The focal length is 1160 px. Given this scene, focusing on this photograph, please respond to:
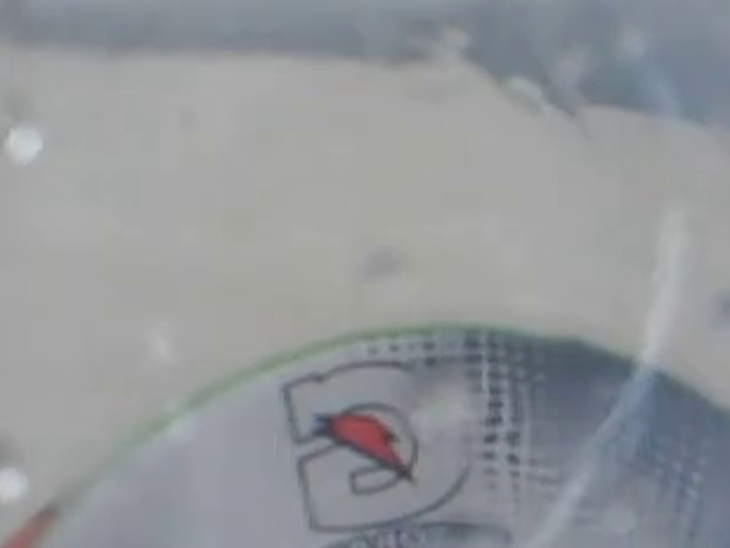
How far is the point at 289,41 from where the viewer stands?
1.628 ft

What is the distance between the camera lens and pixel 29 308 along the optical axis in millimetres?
397

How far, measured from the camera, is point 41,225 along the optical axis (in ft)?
1.387

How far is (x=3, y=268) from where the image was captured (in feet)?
1.342

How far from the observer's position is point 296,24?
0.501 metres
